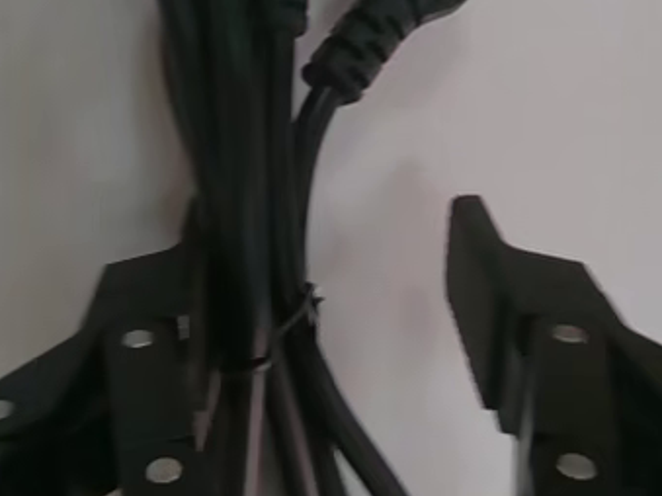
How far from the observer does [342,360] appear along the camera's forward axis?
0.177 m

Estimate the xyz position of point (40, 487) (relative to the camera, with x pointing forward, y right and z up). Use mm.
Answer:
(106, -36, -30)

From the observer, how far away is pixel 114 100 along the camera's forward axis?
0.525ft

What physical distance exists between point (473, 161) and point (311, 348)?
61 millimetres

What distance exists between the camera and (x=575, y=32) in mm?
206

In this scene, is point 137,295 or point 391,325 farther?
point 391,325

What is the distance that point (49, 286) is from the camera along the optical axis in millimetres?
154

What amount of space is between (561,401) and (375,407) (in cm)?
7.5

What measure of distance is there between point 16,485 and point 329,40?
97 mm

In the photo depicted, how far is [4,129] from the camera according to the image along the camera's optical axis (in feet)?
0.497

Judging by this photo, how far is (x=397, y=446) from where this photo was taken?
0.182 m

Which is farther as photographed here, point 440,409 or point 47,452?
point 440,409

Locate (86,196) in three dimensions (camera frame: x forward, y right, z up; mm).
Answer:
(158, -46, 10)

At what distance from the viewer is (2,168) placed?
0.151 meters

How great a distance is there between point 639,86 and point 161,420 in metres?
0.159

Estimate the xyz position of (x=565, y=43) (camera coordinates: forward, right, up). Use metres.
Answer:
(0.204, 0.056, 0.049)

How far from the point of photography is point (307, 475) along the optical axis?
0.161 m

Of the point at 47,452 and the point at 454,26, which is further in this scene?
the point at 454,26

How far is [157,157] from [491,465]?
0.099 m

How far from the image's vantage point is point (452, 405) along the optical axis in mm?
189

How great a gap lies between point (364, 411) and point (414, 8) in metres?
0.082
